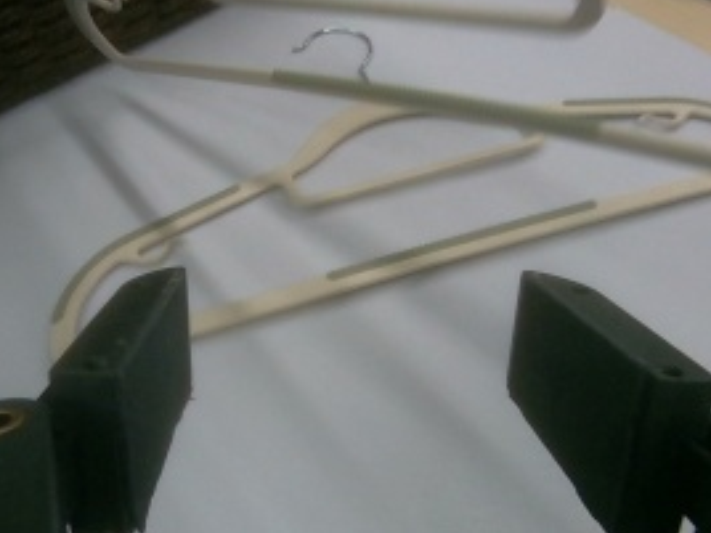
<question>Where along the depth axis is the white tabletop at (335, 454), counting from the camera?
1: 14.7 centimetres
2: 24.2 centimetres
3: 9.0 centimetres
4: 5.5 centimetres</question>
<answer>2</answer>
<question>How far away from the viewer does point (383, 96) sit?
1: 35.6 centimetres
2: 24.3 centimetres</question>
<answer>1</answer>
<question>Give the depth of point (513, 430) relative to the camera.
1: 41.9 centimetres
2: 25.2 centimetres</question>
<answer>2</answer>
